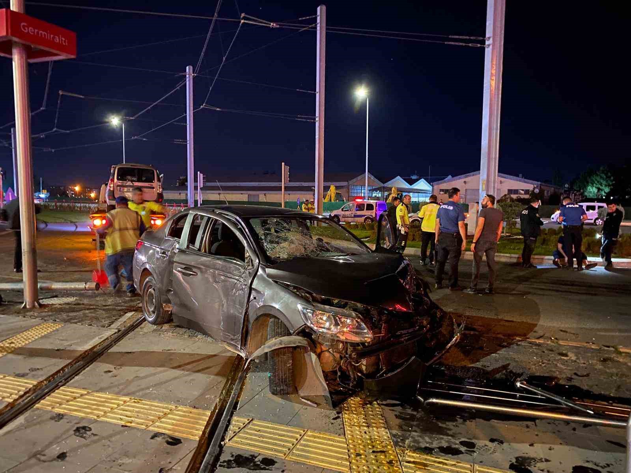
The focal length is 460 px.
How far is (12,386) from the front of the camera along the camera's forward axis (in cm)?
433

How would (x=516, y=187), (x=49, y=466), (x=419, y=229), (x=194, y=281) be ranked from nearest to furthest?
1. (x=49, y=466)
2. (x=194, y=281)
3. (x=419, y=229)
4. (x=516, y=187)

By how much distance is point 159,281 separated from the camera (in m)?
5.73

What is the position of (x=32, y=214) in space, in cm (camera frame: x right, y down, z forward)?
(-420, -33, 685)

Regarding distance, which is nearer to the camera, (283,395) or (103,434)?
(103,434)

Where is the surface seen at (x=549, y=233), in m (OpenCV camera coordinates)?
(8.34, -0.09, 16.48)

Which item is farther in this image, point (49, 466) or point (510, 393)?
point (510, 393)

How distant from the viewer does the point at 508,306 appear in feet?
24.6

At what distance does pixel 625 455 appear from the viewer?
3.16m

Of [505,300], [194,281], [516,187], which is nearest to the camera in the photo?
[194,281]

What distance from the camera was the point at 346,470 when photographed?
301 centimetres

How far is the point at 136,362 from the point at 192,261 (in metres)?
1.21

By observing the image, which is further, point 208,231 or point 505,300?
point 505,300

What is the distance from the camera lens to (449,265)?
8586mm

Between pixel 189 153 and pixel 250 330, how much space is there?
61.9ft

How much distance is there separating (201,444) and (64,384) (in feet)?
6.21

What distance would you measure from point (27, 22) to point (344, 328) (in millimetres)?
6198

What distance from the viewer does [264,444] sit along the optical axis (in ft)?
10.8

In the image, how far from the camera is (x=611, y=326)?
6.43 meters

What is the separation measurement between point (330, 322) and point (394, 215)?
1050cm

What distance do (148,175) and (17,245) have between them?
8.43 metres

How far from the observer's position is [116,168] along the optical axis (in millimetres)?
16672

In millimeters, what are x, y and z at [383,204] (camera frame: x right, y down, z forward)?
(4329, -2057, 29578)
